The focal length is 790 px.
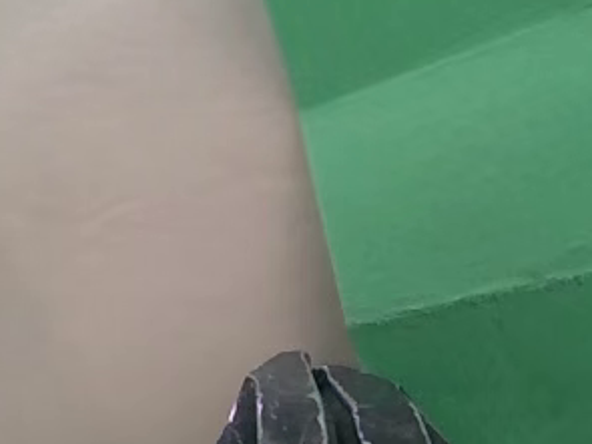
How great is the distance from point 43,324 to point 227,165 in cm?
4.2

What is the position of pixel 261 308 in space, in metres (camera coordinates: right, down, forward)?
(-0.005, 0.014, 0.123)

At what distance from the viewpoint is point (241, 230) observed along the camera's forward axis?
13.0 cm

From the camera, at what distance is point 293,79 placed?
0.137 m

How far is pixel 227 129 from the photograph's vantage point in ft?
0.458

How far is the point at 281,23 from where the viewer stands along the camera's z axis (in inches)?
5.28

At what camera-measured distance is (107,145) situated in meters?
0.145

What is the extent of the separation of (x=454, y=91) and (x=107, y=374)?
7.0 centimetres

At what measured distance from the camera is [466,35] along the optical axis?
12.6 cm

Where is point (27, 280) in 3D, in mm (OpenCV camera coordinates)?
(-48, 10, 137)

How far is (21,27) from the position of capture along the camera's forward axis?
6.56 inches

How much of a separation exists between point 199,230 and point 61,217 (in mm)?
27

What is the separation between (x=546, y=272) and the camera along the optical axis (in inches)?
4.02

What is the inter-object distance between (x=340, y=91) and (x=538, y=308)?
0.048 meters

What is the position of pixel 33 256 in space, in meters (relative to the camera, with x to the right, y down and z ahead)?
(-0.047, 0.006, 0.138)

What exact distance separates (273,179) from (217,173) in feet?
0.034

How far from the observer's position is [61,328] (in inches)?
5.16

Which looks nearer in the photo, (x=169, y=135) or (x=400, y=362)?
(x=400, y=362)

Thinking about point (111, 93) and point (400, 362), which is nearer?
point (400, 362)

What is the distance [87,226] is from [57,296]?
14 mm
